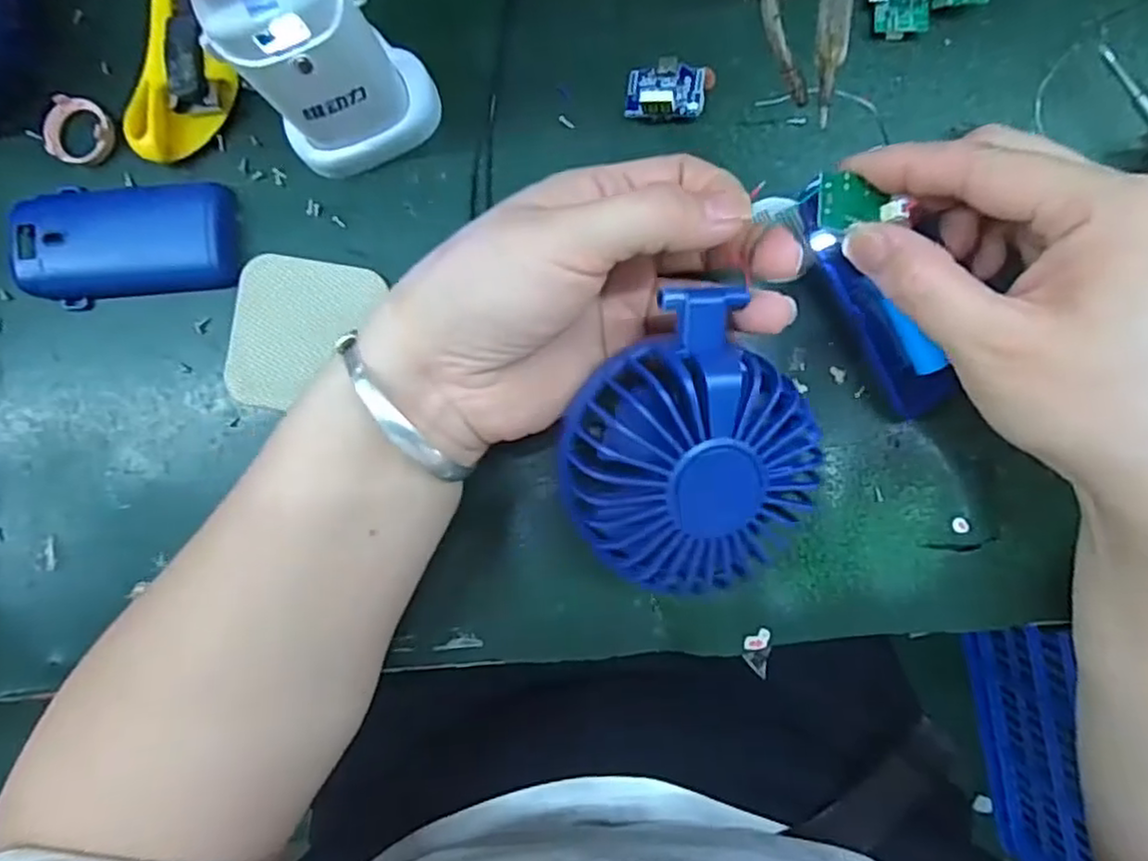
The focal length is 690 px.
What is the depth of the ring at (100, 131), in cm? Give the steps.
Edge pixels: (41, 129), (115, 129)
Real size ~ 3.2 cm
Size in the image = 115 - 41 = 74 px
Distance = focal length * real size / size in the image = 690 * 3.2 / 74 = 29.8 cm
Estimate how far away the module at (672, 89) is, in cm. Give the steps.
Edge pixels: (626, 89), (707, 89)
Real size ~ 3.3 cm
Size in the image = 707 - 626 = 81 px
Distance = focal length * real size / size in the image = 690 * 3.3 / 81 = 28.1 cm
